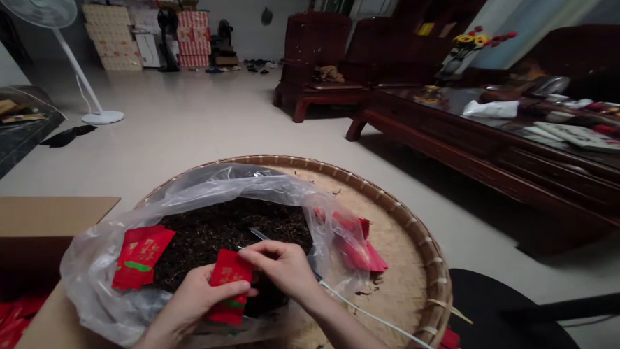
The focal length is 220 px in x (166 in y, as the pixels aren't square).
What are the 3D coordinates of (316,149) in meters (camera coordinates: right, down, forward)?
(0.035, -0.268, 1.810)

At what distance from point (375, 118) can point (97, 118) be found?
7.579 feet

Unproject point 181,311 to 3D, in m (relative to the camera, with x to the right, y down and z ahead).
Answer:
(-0.155, 0.222, 0.245)

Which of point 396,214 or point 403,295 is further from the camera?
point 396,214

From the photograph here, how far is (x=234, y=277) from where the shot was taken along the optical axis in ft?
0.980

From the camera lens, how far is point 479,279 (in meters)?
1.133

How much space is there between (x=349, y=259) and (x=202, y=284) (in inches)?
11.83

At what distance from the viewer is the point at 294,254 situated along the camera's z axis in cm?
30.9

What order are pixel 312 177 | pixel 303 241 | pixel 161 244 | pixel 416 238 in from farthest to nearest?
pixel 312 177, pixel 416 238, pixel 303 241, pixel 161 244

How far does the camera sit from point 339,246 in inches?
19.44

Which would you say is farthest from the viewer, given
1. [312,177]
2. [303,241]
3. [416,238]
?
[312,177]

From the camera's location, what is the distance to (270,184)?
477mm

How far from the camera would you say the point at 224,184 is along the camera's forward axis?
40.6cm

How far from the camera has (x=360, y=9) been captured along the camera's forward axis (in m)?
3.675

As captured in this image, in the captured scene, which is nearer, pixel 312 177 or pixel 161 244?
pixel 161 244

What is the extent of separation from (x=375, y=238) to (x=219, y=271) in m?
0.431

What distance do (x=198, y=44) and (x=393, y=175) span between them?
446.6cm

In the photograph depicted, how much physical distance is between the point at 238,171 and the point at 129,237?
0.288 meters

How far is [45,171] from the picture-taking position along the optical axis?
86.0 cm

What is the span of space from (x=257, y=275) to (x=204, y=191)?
0.666 feet

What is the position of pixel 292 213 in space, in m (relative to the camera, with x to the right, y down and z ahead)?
(-0.042, 0.111, 0.484)

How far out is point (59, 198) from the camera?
1.519ft
